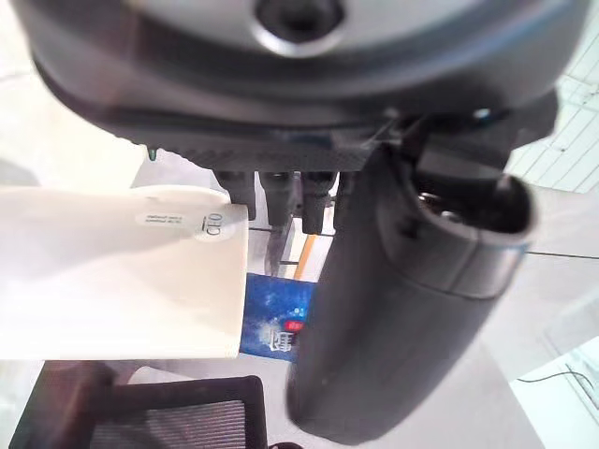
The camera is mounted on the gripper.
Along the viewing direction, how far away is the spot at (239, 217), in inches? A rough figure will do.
Roughly 5 inches.
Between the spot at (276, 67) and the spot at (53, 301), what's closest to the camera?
The spot at (276, 67).
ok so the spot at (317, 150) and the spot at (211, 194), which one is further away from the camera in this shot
The spot at (211, 194).
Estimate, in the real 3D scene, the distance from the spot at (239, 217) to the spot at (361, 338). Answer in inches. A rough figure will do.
Roughly 4 inches.
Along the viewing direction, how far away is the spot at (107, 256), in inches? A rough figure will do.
Roughly 4 inches.
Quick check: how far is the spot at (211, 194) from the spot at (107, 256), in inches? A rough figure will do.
Roughly 2 inches.
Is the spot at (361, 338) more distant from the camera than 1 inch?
Yes.
